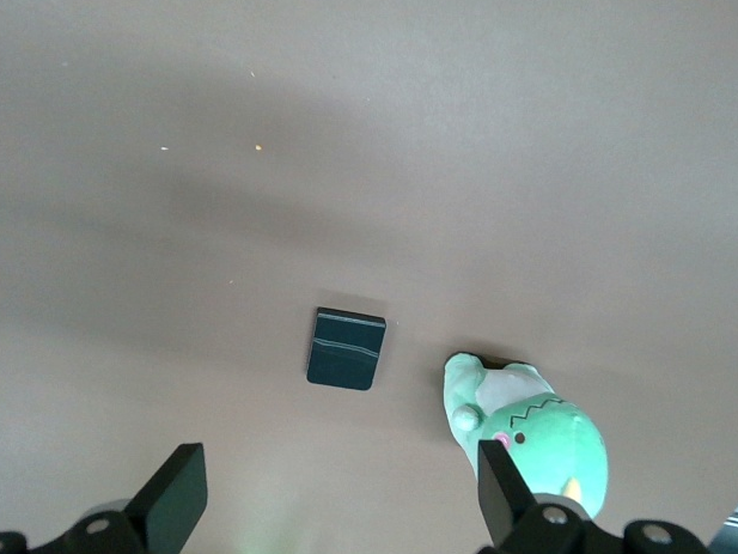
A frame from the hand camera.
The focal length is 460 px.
Which of the point at column 390, row 513 and the point at column 406, row 152 is at the greater distance from the camera? Reply in plain English.
It's the point at column 390, row 513.
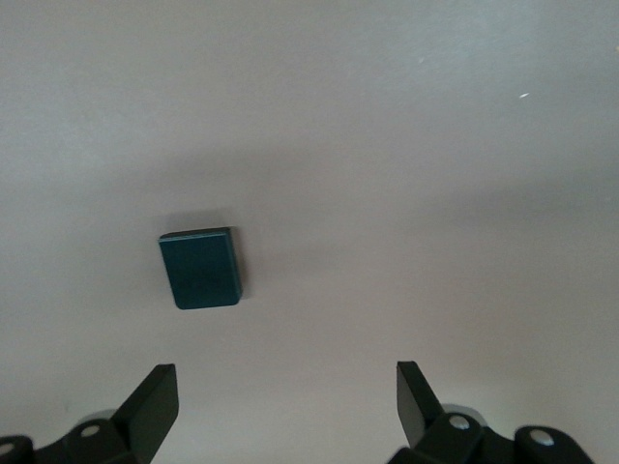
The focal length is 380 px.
Which of the point at column 436, row 151 and the point at column 290, row 408 is at the greater distance from the camera? Reply in plain English.
It's the point at column 290, row 408.
